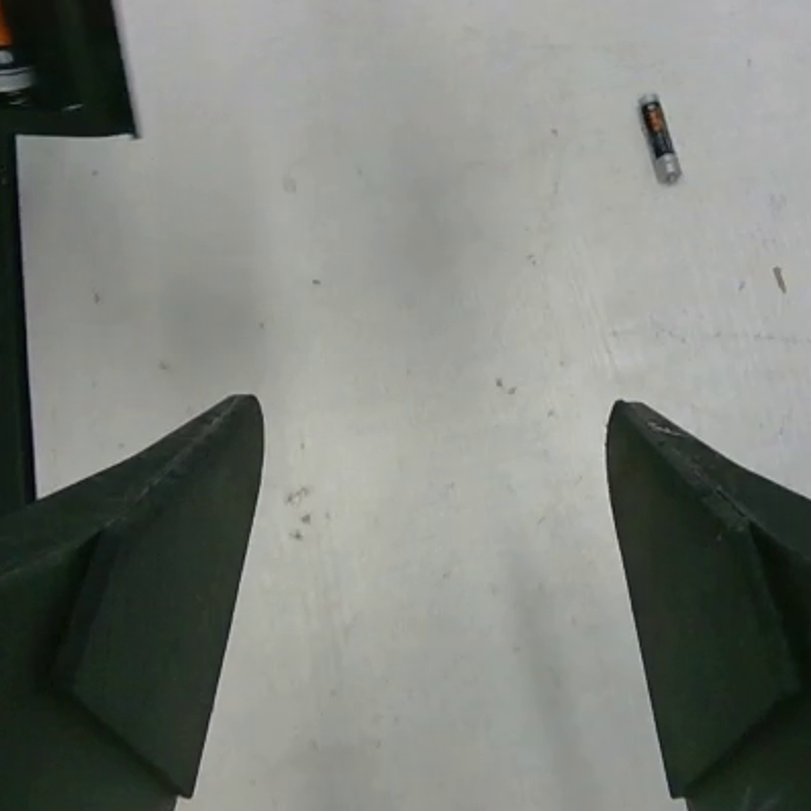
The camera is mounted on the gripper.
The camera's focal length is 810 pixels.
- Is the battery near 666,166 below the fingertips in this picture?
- no
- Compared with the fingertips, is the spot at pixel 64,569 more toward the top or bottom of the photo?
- bottom
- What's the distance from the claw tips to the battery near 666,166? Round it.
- 0.26 meters
